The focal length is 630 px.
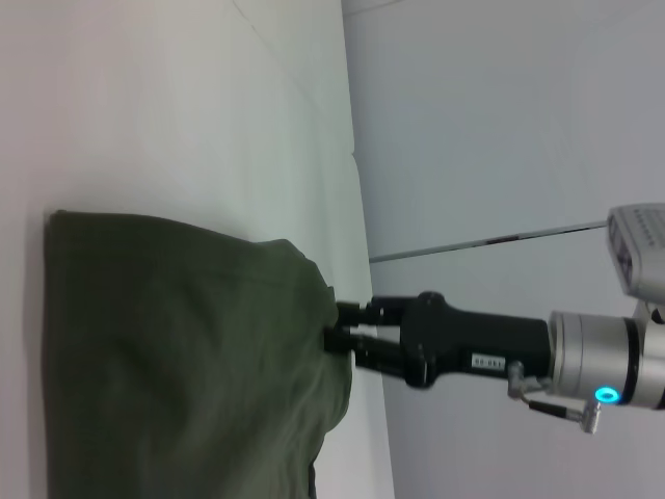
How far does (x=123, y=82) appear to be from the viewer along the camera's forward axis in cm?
34.0

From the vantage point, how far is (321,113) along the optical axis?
0.74 m

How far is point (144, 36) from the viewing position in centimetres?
37.0

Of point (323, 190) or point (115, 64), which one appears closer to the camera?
point (115, 64)

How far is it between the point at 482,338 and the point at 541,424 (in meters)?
0.40

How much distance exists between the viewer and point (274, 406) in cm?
36.2

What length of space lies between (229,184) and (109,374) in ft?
0.74

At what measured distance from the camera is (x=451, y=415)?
0.82 m

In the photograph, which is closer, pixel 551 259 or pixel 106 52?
pixel 106 52

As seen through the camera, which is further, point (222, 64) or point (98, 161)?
point (222, 64)

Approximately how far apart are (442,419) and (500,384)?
0.288 ft

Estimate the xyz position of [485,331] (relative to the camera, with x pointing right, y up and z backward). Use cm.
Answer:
(11.5, -5.6, -45.6)

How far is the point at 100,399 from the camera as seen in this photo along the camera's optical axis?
247 mm

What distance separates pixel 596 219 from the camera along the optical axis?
80.1cm

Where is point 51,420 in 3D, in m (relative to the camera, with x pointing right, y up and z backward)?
(-0.105, -0.064, -0.245)

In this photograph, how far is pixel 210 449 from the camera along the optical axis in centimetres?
29.0

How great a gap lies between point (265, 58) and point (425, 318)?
11.07 inches

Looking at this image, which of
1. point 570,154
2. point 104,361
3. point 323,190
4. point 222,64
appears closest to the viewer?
point 104,361

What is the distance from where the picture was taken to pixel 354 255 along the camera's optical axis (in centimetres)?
78.8

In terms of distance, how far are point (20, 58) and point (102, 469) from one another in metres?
0.17

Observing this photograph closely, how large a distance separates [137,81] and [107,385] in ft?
0.60

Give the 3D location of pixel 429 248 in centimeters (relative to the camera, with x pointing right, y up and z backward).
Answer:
(14.2, 0.6, -86.0)

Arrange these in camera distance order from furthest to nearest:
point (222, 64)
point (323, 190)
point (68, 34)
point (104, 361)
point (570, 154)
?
point (570, 154), point (323, 190), point (222, 64), point (68, 34), point (104, 361)
